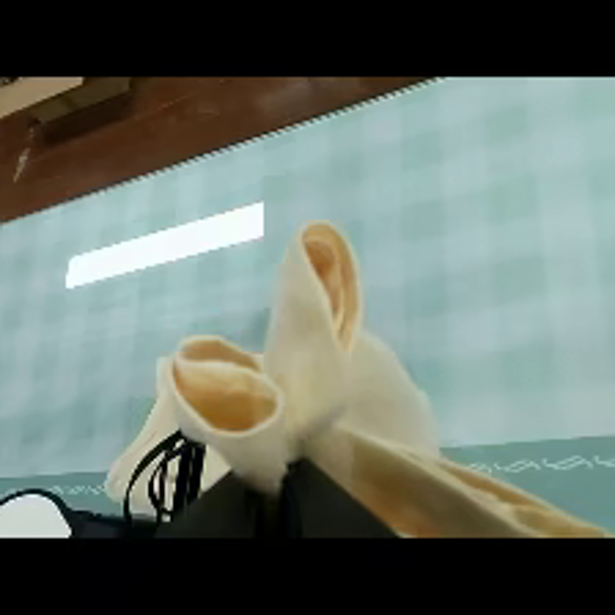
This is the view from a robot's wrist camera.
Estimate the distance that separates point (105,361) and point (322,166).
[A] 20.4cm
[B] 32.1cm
B
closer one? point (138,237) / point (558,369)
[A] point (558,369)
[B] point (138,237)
A
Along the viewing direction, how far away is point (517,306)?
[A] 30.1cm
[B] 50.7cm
B
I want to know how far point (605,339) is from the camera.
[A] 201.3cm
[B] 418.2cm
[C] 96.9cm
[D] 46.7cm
D
